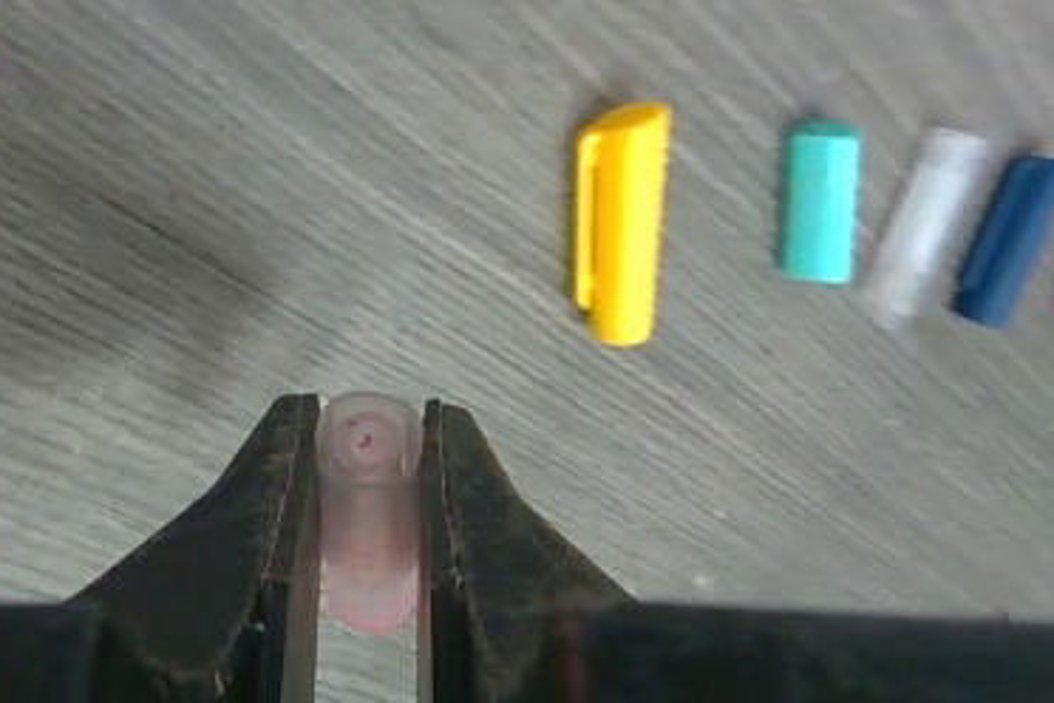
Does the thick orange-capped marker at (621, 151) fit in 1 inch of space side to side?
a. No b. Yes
b. Yes
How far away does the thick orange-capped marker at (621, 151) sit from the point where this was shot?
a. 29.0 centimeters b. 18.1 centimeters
b. 18.1 centimeters
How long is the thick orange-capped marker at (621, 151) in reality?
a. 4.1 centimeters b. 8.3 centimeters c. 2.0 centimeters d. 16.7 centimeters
a. 4.1 centimeters
